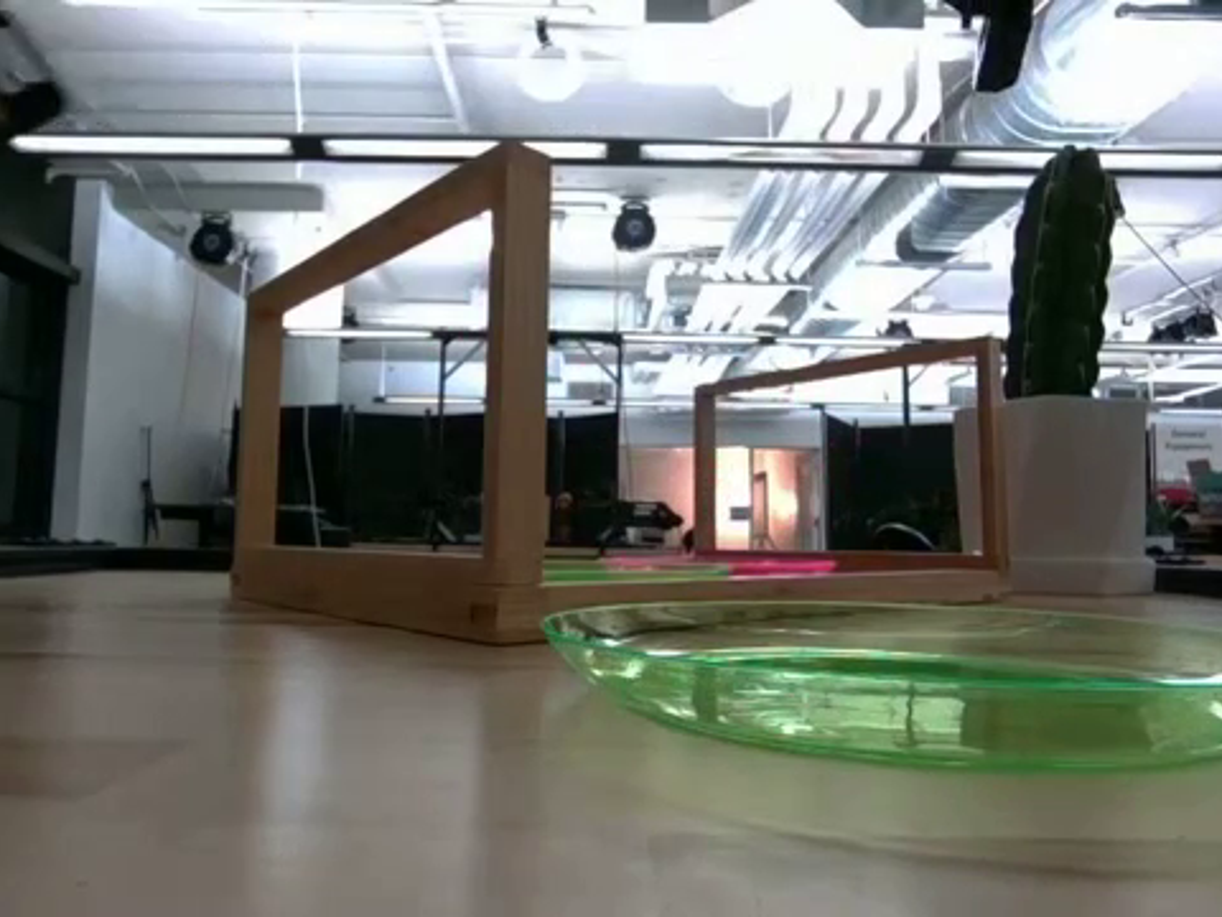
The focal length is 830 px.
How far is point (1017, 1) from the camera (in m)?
0.42
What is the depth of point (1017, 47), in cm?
41.8
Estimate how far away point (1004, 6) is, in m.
0.43
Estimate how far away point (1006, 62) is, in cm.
42.4
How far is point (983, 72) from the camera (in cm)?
43.1
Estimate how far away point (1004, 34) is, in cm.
41.4
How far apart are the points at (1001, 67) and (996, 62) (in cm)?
0.4
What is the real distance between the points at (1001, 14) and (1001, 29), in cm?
2.7
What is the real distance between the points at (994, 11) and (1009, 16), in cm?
1.0
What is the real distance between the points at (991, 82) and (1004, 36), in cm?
2.4
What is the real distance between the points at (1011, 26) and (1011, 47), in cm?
1.0
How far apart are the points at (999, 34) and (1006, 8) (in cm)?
2.6
